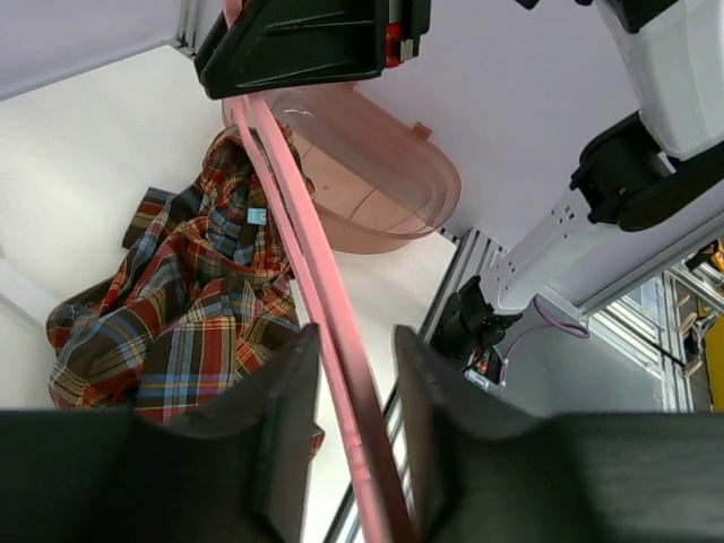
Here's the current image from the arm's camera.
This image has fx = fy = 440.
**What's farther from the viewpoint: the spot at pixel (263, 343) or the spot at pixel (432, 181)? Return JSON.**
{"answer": "spot at pixel (432, 181)"}

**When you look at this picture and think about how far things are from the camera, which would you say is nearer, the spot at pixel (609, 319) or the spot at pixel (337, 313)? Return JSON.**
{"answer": "spot at pixel (337, 313)"}

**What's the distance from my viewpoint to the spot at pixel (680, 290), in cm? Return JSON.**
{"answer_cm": 119.8}

